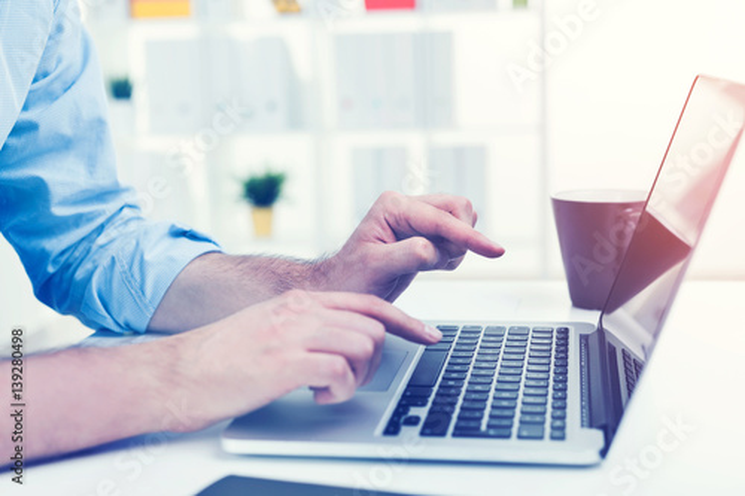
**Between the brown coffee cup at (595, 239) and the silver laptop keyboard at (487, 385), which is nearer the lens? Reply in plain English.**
the silver laptop keyboard

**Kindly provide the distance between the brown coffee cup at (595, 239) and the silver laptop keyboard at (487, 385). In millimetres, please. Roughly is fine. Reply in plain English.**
approx 321mm

